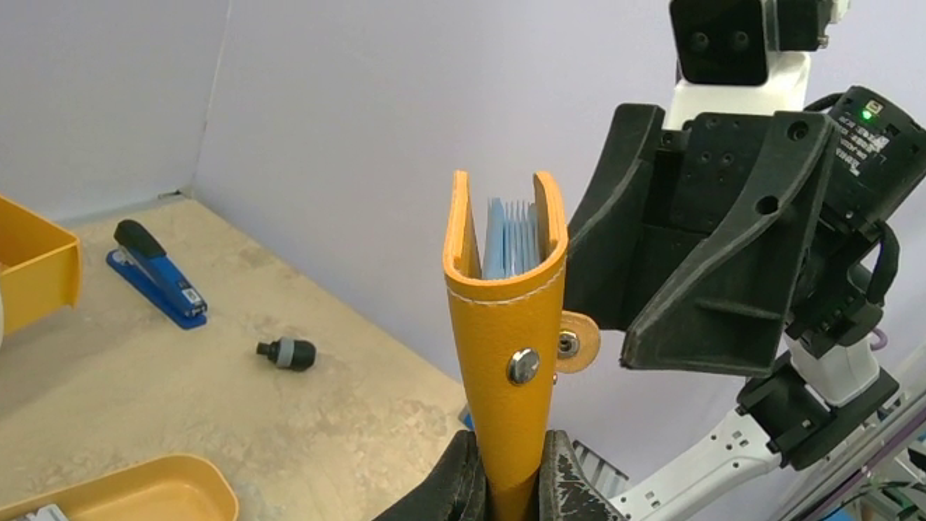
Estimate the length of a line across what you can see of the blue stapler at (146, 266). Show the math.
Physical size ≈ 14.7 cm
Edge pixels: (115, 235), (203, 323)
Size in the image = sqrt((203 - 115)^2 + (323 - 235)^2) = 124 px
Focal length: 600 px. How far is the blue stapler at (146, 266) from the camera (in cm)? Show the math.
Depth = focal length * physical size / size in the image = 600 * 14.7 / 124 = 71.1 cm
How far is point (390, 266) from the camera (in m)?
0.90
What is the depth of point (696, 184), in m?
0.26
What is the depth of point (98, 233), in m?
0.78
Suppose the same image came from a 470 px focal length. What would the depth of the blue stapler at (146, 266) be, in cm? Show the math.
Depth = focal length * physical size / size in the image = 470 * 14.7 / 124 = 55.7 cm
